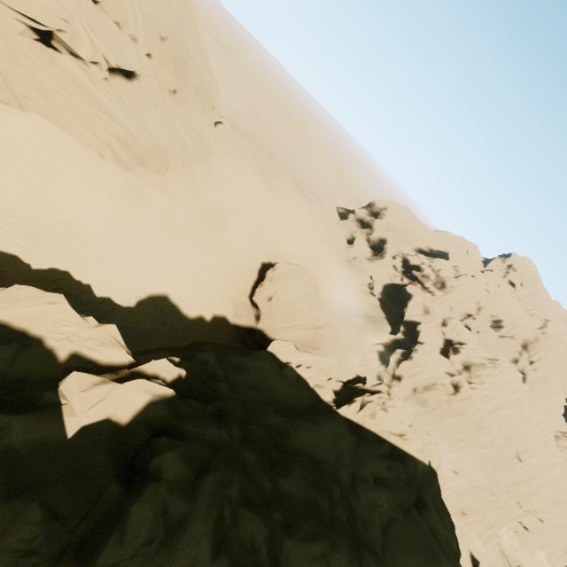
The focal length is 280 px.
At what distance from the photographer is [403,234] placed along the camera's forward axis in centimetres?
7494

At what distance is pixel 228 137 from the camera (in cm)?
4122

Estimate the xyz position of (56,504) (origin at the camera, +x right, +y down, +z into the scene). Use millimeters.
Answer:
(-3463, 3368, 4320)

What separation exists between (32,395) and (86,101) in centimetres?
2374

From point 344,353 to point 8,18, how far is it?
40281 millimetres

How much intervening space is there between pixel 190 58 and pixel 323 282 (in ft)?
103

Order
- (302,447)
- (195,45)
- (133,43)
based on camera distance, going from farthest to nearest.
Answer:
1. (195,45)
2. (133,43)
3. (302,447)

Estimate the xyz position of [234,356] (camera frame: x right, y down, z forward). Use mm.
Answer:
(-2534, 3766, 14609)

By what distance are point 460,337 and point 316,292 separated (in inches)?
1178

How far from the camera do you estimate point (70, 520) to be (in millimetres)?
4402

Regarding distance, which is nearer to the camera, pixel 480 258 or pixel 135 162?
pixel 135 162

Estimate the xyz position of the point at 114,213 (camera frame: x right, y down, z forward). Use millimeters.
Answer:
(-13218, -5516, 22203)

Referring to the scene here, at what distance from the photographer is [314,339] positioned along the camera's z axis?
99.9 feet

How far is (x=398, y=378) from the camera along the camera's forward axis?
37.0 m

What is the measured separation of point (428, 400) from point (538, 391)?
3044 centimetres

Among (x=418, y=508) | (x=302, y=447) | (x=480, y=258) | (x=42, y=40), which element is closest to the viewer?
(x=302, y=447)

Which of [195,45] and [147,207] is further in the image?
[195,45]

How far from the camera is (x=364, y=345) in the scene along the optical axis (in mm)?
41562

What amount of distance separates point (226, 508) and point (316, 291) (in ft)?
86.3

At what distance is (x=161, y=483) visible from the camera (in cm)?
533

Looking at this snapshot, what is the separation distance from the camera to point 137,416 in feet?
19.3

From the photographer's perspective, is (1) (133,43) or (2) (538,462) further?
(2) (538,462)

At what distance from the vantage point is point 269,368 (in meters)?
15.7
